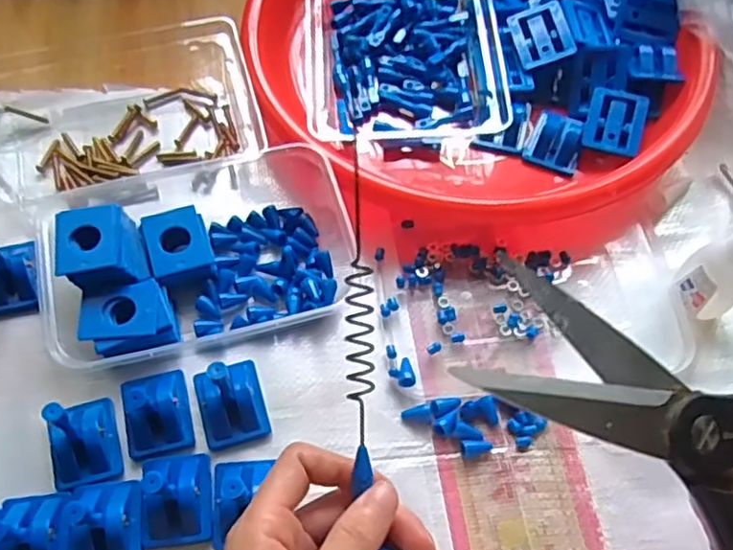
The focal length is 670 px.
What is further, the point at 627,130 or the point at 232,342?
the point at 627,130

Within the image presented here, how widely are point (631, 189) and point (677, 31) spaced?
14.5cm

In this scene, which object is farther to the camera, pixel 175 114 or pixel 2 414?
pixel 175 114

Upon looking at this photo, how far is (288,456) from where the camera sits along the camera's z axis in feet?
0.91

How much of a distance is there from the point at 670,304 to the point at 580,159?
116 mm

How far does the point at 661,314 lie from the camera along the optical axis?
380mm

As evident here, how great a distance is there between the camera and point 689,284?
0.38m

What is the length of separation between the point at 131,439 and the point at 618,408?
0.24 m

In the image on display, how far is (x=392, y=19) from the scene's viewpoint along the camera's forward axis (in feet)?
1.59

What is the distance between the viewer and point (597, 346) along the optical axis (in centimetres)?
24.9

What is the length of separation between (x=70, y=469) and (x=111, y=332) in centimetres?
7.3

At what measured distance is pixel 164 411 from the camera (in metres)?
0.34

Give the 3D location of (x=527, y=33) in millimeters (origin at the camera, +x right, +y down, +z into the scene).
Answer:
(107, -158, 469)

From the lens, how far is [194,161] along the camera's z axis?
17.49 inches

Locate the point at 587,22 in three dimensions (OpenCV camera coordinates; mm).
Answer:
(149, -167, 476)

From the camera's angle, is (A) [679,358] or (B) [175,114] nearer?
(A) [679,358]

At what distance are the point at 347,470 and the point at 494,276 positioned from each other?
0.16 m

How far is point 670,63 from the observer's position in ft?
1.47

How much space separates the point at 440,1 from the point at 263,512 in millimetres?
387

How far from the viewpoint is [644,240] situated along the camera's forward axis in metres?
0.41

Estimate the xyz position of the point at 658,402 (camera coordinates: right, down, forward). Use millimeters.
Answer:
(112, 50, 252)
